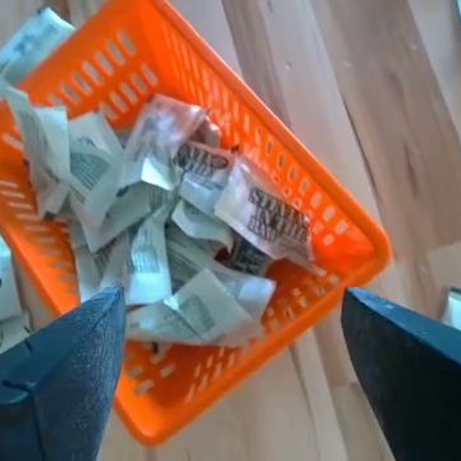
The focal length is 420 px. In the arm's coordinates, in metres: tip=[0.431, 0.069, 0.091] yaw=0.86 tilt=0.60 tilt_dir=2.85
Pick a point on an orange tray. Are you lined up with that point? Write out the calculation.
Orange tray: pixel (135, 55)
Spot straight below the gripper: (267, 305)
Offset right in the image ≈ -0.057 m
Offset up in the image ≈ 0.114 m
Image right, in the arm's axes = (cos(yaw), sin(yaw)) = (cos(0.86), sin(0.86)) = (0.652, 0.758)
Image up, in the arm's axes = (-sin(yaw), cos(yaw)) = (-0.758, 0.652)
Move = offset right × image right + offset up × image up = -0.057 × (0.652, 0.758) + 0.114 × (-0.758, 0.652) = (-0.124, 0.031) m
New position = tip + move = (0.431, 0.069) + (-0.124, 0.031) = (0.307, 0.100) m
Distance to move = √((-0.124)² + 0.031²) = 0.128 m
Lined up (within 0.02 m)? 0.128 ≥ 0.02, so no
